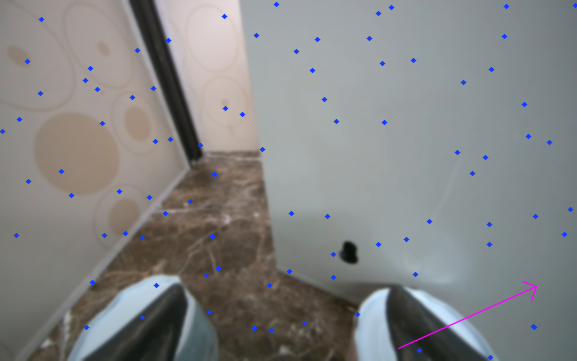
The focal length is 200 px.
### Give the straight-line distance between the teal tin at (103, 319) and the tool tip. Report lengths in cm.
14.1 centimetres.

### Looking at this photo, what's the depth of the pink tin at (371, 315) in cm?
13.1 centimetres.

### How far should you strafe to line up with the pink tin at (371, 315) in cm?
5.7 centimetres to the right.

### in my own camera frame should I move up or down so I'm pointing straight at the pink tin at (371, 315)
Down.

